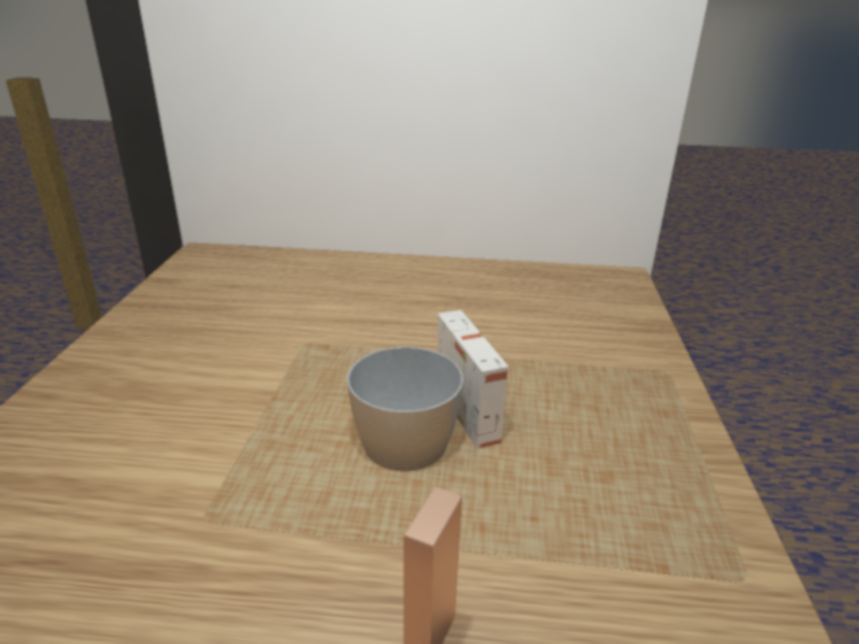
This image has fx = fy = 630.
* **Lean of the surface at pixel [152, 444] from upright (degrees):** 90
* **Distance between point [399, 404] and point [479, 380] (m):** 0.126
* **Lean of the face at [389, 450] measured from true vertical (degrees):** 11
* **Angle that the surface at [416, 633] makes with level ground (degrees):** 90
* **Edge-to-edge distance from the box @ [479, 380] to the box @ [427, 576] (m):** 0.207
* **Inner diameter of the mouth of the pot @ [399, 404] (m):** 0.118
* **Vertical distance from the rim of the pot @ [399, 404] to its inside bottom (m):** 0.085
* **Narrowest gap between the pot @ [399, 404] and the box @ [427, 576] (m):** 0.151
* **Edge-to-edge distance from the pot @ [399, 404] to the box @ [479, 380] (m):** 0.011
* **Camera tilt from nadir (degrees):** 61
